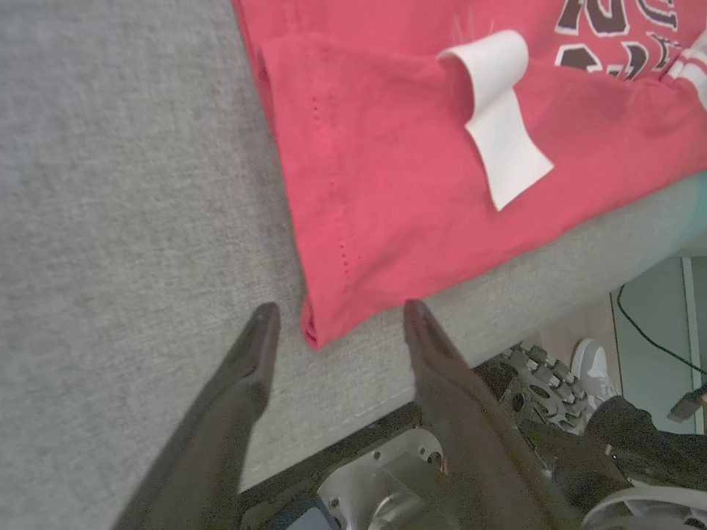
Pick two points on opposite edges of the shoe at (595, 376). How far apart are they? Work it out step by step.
True size ~ 12.8 cm
Endpoints: (578, 343), (607, 398)
Apparent size = sqrt((607 - 578)**2 + (398 - 343)**2) = 62 px
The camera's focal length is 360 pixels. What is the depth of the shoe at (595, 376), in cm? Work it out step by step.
Depth = focal length * true size / apparent size = 360 * 12.8 / 62 = 74.3 cm
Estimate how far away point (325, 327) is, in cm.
11.1
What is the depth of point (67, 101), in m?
0.081
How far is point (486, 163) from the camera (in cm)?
12.6
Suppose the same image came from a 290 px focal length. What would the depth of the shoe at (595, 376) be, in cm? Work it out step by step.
Depth = focal length * true size / apparent size = 290 * 12.8 / 62 = 59.9 cm
